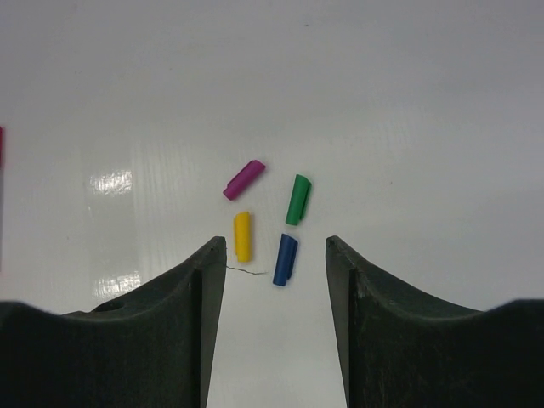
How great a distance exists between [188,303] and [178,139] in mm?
242

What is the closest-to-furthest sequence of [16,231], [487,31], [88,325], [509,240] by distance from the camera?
[88,325], [509,240], [487,31], [16,231]

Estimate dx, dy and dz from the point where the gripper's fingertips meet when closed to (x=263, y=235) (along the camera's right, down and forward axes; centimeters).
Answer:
(-1.1, 0.7, 13.4)

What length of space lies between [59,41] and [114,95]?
0.288 feet

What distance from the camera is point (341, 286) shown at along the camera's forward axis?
0.364 ft

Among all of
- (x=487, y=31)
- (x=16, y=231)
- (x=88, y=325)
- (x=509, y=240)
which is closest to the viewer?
(x=88, y=325)

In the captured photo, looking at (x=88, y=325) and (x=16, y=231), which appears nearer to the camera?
(x=88, y=325)

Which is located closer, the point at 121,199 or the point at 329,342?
the point at 329,342

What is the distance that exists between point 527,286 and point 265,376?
0.217 metres

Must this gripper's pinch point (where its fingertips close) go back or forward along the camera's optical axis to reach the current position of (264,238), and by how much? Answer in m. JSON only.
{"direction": "forward", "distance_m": 0.133}

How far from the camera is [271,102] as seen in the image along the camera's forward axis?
29.8 cm

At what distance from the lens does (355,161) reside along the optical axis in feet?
0.929

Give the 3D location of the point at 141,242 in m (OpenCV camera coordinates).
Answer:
(-0.120, 0.030, 0.294)

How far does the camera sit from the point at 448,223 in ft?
0.880

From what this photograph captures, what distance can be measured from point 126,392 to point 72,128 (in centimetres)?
32.6

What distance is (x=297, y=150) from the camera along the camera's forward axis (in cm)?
29.0

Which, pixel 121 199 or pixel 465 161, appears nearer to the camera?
pixel 465 161

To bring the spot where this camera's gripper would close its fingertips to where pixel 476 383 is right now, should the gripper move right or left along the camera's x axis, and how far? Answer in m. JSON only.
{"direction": "right", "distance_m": 0.027}

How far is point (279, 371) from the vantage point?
267 millimetres

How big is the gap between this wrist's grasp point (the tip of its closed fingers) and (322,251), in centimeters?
13.4

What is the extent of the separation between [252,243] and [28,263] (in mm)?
208

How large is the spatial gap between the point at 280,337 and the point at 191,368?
0.193 m

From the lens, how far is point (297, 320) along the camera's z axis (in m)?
0.271

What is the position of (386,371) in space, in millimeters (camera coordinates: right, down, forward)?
(22, 33, 67)

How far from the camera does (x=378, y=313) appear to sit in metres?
0.070

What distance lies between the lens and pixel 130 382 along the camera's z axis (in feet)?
0.197

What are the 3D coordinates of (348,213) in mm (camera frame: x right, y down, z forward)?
(59, 4, 278)
